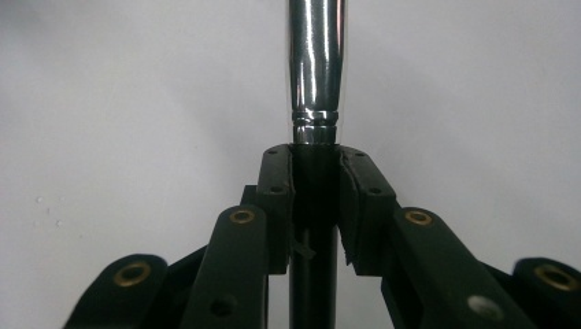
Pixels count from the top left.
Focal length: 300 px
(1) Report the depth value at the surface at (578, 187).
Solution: approximately 155 millimetres
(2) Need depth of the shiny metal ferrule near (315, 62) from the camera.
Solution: approximately 83 millimetres
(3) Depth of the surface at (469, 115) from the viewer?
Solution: approximately 174 millimetres
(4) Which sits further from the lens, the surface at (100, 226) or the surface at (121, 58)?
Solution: the surface at (121, 58)
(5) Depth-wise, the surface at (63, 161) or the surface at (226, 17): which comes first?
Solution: the surface at (63, 161)
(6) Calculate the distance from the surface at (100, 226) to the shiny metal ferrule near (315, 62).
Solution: approximately 158 millimetres
